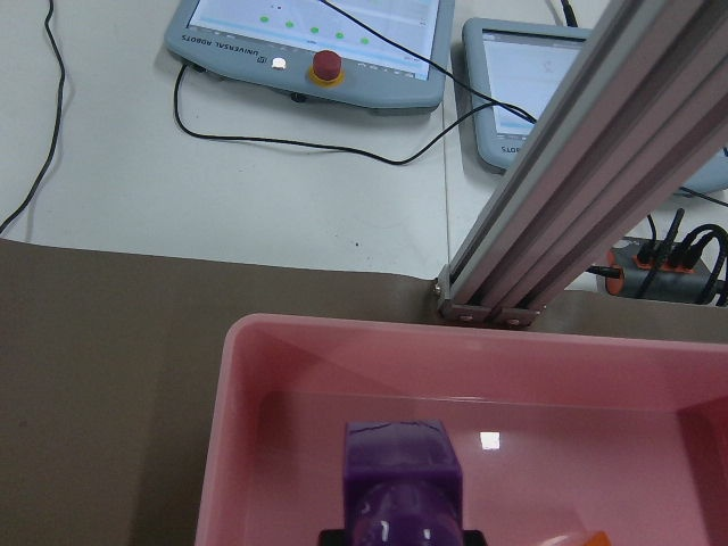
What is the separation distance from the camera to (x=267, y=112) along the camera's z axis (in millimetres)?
562

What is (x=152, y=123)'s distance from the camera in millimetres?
537

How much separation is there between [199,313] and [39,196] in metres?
0.256

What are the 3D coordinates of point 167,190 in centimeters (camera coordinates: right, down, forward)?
(-18.8, -8.2, 50.5)

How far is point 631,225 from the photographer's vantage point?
0.829 ft

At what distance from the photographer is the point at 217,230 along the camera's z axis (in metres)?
0.493

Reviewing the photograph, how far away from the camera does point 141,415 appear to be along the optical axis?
0.313 metres

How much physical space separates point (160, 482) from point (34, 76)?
0.465m

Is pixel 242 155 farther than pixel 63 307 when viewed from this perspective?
Yes

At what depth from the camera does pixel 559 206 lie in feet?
0.792

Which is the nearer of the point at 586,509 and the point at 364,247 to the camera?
the point at 586,509

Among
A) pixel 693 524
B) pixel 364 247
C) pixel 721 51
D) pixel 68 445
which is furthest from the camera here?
pixel 364 247

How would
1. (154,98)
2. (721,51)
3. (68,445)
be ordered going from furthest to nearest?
1. (154,98)
2. (68,445)
3. (721,51)

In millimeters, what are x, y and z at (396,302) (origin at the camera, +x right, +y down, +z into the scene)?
(22, 18, 362)

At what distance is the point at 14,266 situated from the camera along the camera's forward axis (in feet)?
1.121

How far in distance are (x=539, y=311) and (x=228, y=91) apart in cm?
40.7

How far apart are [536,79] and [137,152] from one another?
0.435 metres

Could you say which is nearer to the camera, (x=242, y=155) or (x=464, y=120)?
(x=242, y=155)

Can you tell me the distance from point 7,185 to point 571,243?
1.606 ft

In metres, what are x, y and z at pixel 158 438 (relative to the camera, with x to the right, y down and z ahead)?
(-0.120, 0.095, 0.309)

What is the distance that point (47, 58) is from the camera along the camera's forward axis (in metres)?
0.557

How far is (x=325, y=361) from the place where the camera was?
11.12 inches

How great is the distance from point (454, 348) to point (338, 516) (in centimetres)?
12.1
